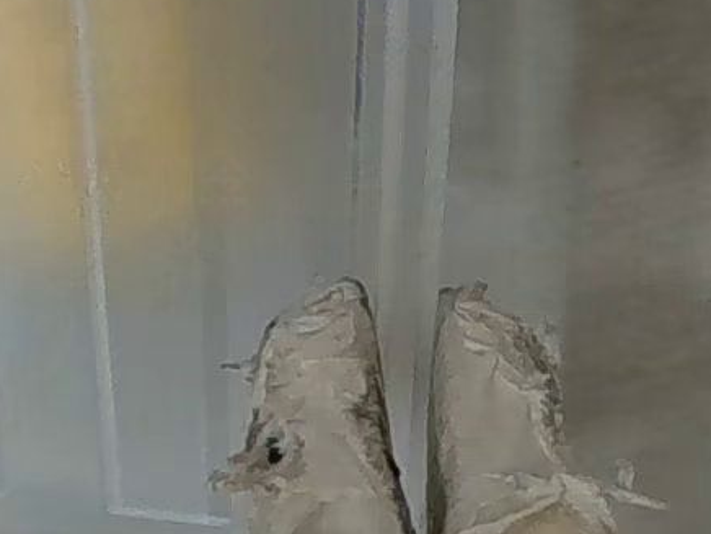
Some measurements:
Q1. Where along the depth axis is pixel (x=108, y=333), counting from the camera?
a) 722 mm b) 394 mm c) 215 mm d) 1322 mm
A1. c) 215 mm

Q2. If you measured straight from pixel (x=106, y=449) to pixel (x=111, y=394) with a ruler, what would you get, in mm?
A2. 15 mm.

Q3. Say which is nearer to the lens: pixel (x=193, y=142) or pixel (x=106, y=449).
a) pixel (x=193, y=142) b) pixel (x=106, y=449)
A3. a) pixel (x=193, y=142)

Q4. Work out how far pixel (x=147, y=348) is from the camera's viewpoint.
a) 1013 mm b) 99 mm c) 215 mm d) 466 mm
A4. c) 215 mm

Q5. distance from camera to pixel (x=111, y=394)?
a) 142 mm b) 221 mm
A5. b) 221 mm

